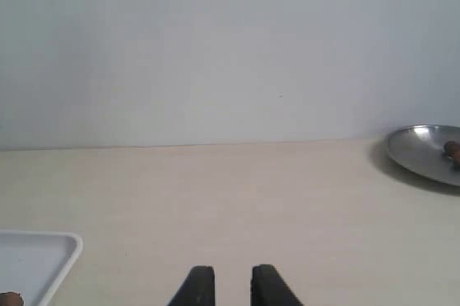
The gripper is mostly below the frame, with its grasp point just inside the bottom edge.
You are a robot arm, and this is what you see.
Question: With 60 cm more along my pointing direction, would I still be short of the tray at (26,263)? (Y/N)
Answer: N

Question: Does the end effector need a leftward or rightward shift to align with the tray at (26,263)? Reply in plain English.
Answer: To bring the tool in line with the tray at (26,263), nudge it left.

